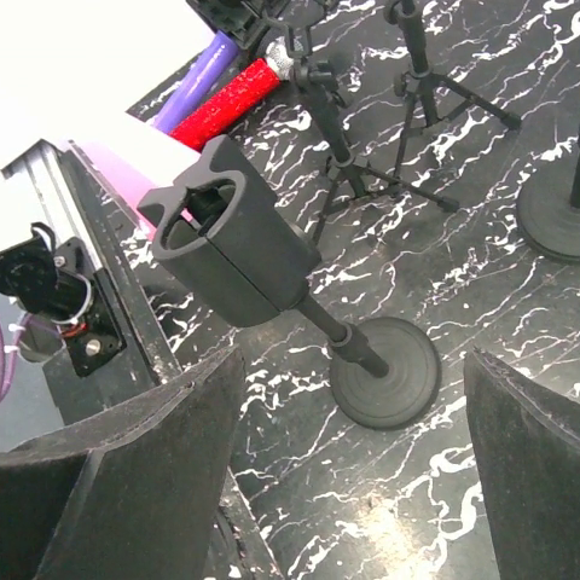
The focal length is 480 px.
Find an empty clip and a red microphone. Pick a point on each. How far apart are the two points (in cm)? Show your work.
Empty clip: at (230, 248), depth ≈ 15.2 cm
Red microphone: at (230, 99), depth ≈ 60.3 cm
Offset in the image plane ≈ 26.4 cm
Depth offset = 60.3 - 15.2 = 45.1 cm
Distance = √(offset in the image plane² + depth offset²) = √(26.4² + 45.1²) = 52.3 cm
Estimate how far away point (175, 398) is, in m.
0.099
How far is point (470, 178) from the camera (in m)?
0.512
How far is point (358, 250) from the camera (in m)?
0.521
